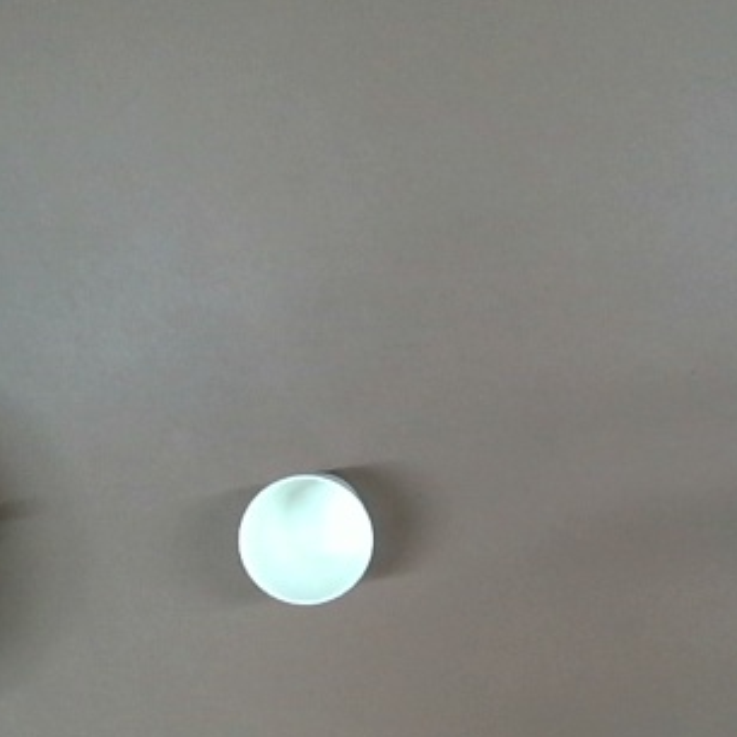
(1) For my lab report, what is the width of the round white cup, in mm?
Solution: Approximately 77 millimeters.
